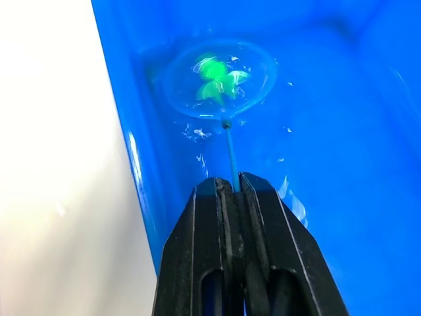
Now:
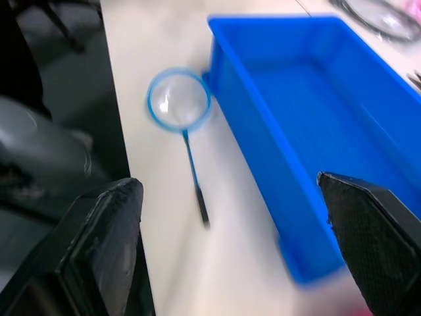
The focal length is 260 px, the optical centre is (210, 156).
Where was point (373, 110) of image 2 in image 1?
out of view
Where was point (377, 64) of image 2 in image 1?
out of view
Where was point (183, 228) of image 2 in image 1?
out of view
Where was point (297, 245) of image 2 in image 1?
out of view
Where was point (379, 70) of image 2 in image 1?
out of view
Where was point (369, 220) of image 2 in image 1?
on the gripper
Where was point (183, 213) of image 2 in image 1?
out of view
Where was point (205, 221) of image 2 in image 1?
out of view
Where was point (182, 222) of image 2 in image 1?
out of view
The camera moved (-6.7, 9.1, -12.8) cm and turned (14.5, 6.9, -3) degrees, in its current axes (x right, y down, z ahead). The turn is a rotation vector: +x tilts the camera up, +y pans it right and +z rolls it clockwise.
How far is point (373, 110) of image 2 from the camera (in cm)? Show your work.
Match in image 1: out of view, so can't triangulate
Depth by eye: about 32.8 cm
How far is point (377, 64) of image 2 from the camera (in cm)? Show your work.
Match in image 1: out of view, so can't triangulate
Depth by eye: about 31.4 cm
